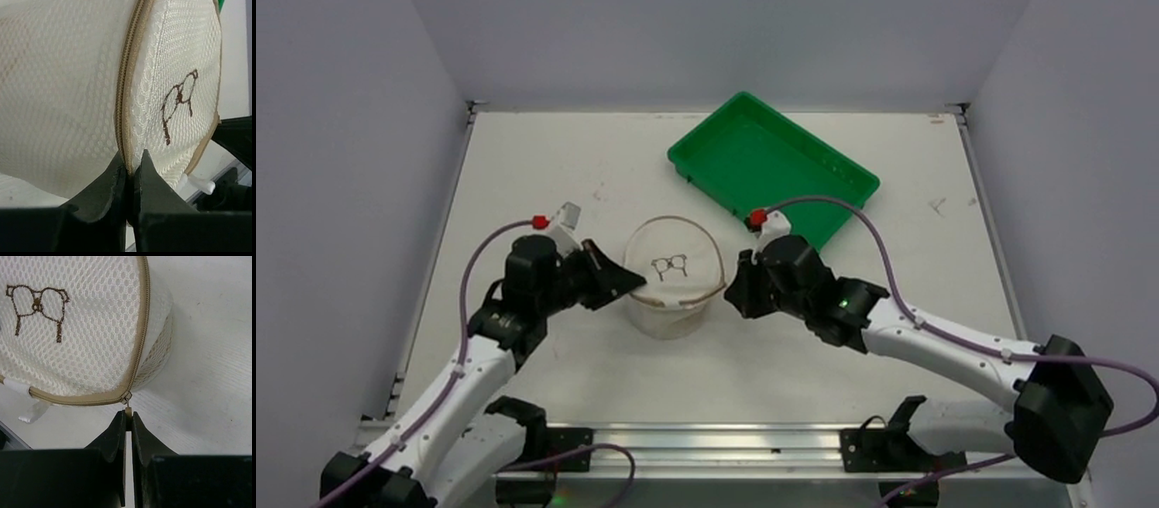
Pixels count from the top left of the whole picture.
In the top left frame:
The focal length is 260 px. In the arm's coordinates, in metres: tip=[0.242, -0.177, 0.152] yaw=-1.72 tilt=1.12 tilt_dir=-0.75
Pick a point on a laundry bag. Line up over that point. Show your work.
Laundry bag: at (48, 111)
Where the gripper would land: (20, 130)
Gap right in the picture ≈ -0.040 m (as if seen from straight overhead; perspective puts the point's pixel right of the landing spot)
Gap up in the picture ≈ 0.021 m
Picture right, in the arm's axes = (cos(yaw), sin(yaw)) = (cos(-1.72), sin(-1.72)) = (-0.149, -0.989)
Picture up, in the arm's axes = (-sin(yaw), cos(yaw)) = (0.989, -0.149)
Move = gap right * picture right + gap up * picture up = -0.040 * (-0.149, -0.989) + 0.021 * (0.989, -0.149) = (0.027, 0.036) m
New position = tip + move = (0.242, -0.177) + (0.027, 0.036) = (0.269, -0.141) m
Length of the move = sqrt(0.027^2 + 0.036^2) = 0.045 m
Lined up to begin with (within 0.02 m)? 0.045 >= 0.02, so no
